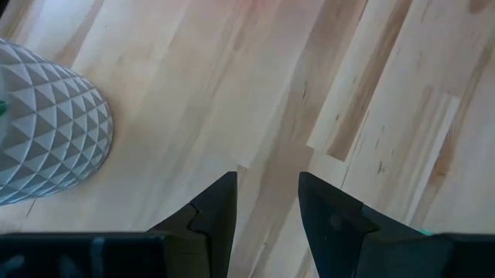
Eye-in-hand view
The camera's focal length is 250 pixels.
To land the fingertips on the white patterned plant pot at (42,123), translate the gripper 6 in to the left, 0 in up and 3 in forward.
